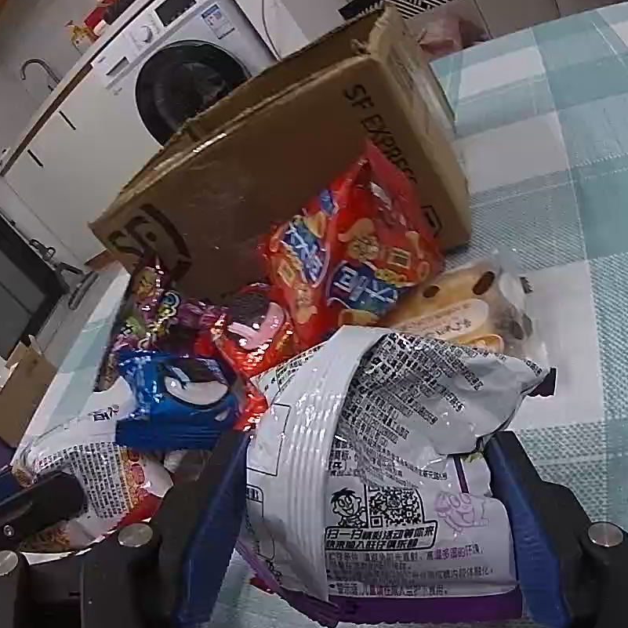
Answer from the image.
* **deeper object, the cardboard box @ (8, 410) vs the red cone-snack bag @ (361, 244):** cardboard box
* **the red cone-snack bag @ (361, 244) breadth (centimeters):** 8.1
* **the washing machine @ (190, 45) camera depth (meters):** 1.537
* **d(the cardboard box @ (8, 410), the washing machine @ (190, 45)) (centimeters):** 153.9
